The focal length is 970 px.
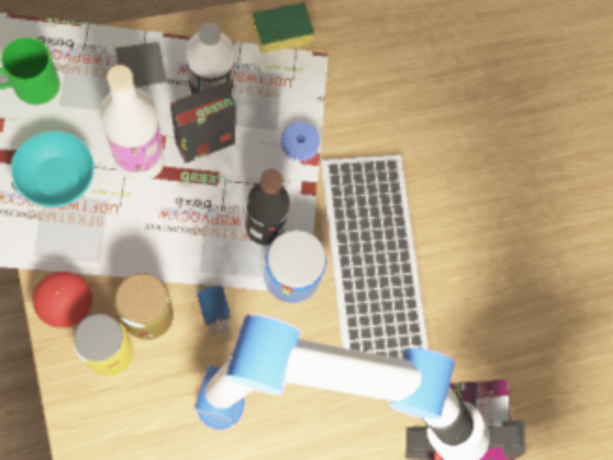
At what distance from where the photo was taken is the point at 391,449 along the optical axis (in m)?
1.44

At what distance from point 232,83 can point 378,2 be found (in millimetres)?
307

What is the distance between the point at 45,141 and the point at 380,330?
22.90 inches

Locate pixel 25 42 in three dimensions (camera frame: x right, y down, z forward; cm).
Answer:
(-41.8, -28.1, 148.3)

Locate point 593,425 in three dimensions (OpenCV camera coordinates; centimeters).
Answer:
(44.3, 30.3, 147.3)

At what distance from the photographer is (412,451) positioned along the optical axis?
1119mm

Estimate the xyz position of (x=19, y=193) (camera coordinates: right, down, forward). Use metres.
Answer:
(-0.419, -0.054, 1.461)

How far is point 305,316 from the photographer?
58.44 inches

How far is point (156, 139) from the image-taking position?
140.8 cm

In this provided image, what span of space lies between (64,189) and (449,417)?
76.4 centimetres

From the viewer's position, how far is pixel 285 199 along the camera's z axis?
53.73 inches

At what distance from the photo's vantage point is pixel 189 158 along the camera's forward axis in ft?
4.98

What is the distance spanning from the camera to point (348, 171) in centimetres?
153.7

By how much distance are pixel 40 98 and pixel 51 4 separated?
1.18 metres

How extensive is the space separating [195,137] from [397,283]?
0.38m

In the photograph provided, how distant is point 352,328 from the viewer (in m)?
1.47

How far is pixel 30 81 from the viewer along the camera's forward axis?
1459mm
